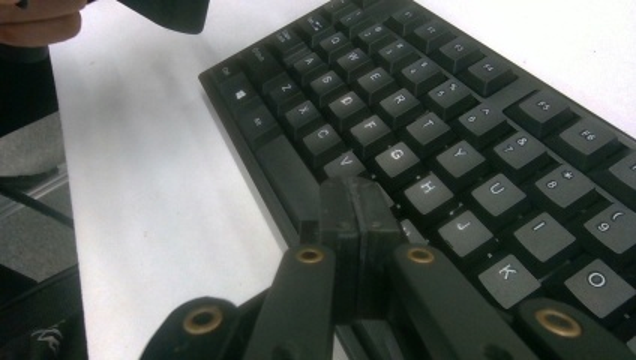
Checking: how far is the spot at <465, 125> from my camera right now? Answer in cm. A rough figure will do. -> I'd say 13 cm.
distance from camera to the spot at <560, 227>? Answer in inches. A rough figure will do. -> 4 in.
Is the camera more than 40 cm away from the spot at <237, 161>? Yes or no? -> no
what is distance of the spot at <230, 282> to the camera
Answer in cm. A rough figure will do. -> Approximately 14 cm.
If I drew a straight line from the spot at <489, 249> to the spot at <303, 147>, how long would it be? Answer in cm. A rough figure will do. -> Around 8 cm.
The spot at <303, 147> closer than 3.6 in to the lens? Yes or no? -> no
